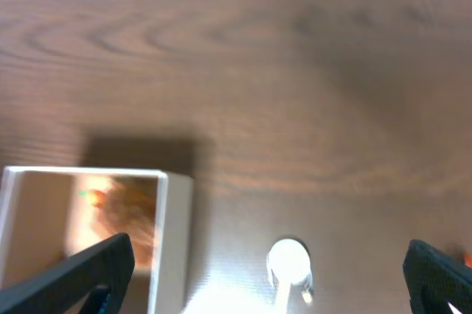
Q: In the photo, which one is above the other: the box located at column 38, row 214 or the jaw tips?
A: the box located at column 38, row 214
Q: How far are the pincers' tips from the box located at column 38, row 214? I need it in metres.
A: 0.401 m
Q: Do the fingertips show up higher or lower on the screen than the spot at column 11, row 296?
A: higher
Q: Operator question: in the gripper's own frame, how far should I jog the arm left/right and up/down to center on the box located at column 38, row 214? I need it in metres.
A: 0.296 m to the left; 0.148 m down
